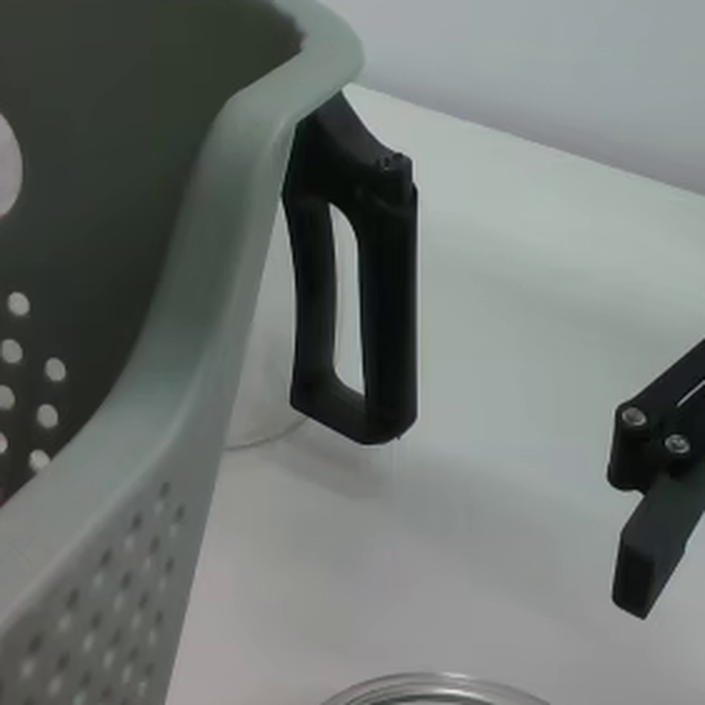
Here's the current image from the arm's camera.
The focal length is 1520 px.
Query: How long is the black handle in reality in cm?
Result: 10.2 centimetres
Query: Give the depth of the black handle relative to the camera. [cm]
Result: 44.1 centimetres
